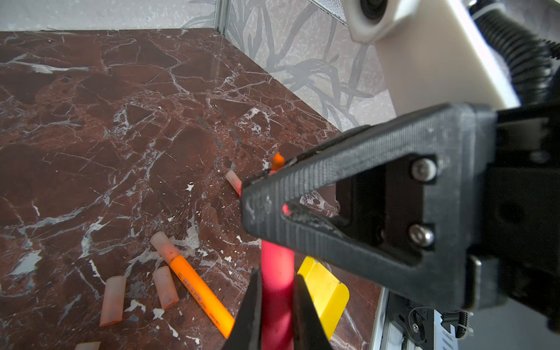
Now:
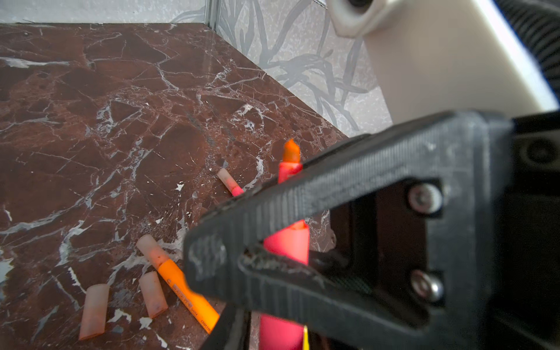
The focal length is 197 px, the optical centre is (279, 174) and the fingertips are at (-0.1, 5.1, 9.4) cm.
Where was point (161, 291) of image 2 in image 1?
[173, 284]
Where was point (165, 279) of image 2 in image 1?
[176, 273]
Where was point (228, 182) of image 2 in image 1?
[235, 183]
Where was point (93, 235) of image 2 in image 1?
[111, 231]
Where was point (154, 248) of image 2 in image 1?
[167, 244]
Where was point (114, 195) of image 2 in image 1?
[130, 194]
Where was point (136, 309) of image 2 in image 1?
[150, 300]
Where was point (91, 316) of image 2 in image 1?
[110, 305]
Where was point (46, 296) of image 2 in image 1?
[70, 285]
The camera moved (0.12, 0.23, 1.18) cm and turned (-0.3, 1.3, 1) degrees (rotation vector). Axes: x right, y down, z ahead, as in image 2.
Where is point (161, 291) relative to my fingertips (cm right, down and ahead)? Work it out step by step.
Same point in image 1: (173, 284)
Lens distortion: small
Without the rotation = (173, 284) rotated by (0.3, -1.3, -1) degrees = (169, 286)
Parallax in x = 169 - 161 = 8 px, too small to triangulate
Estimated depth ≈ 19.3 cm
Right of the camera ≈ -11.5 cm
Down from the camera ≈ 10.8 cm
Offset = (right, down, depth) - fingertips = (-11.5, 10.8, 19.3) - (-0.1, 5.1, 9.4) = (-11.4, 5.7, 9.9) cm
Would closing now pinch that exact spot? no
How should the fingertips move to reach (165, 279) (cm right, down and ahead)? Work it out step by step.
Same point in image 1: (176, 273)
Lens distortion: small
Without the rotation = (176, 273) rotated by (0.3, -1.3, -1) degrees = (172, 275)
Parallax in x = 172 - 165 = 7 px, too small to triangulate
Estimated depth ≈ 20.0 cm
Right of the camera ≈ -11.6 cm
Down from the camera ≈ 10.0 cm
Offset = (right, down, depth) - fingertips = (-11.6, 10.0, 20.0) - (-0.1, 5.1, 9.4) = (-11.5, 4.9, 10.6) cm
Would closing now pinch that exact spot? no
